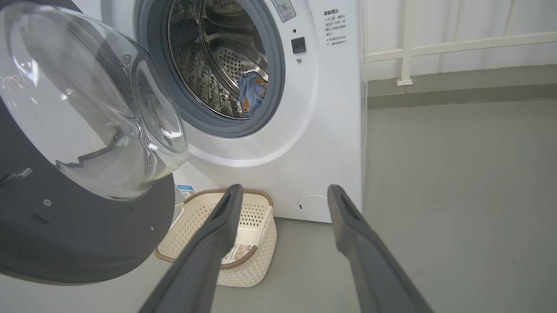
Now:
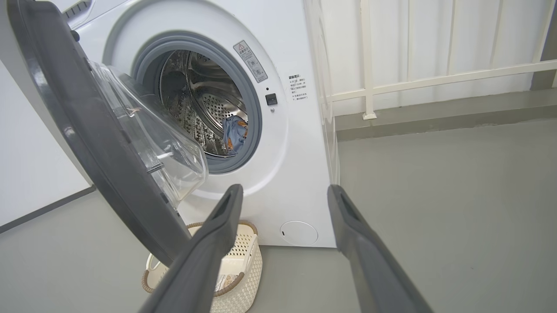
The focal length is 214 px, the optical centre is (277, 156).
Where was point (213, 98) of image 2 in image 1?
[229, 52]
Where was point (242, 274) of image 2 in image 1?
[255, 247]
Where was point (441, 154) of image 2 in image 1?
[485, 129]
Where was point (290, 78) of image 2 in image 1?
[325, 14]
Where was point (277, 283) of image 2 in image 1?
[292, 257]
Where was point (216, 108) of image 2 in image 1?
[232, 65]
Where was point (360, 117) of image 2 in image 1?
[394, 83]
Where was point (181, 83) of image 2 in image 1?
[193, 33]
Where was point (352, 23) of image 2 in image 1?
out of view
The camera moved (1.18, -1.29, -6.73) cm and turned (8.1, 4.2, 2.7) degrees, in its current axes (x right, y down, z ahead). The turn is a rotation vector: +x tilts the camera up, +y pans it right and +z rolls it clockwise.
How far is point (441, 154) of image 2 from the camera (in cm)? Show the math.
In image 1: (485, 129)
Lens distortion: too large to triangulate
Depth by eye ≈ 88.6 cm
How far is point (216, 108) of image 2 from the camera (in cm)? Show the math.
In image 1: (232, 65)
Lens distortion: small
Without the rotation = (232, 65) rotated by (-8.1, -4.2, -2.7) degrees = (214, 100)
Shift in y = 100 - 108 = -8 px, too small to triangulate
Depth by eye ≈ 77.6 cm
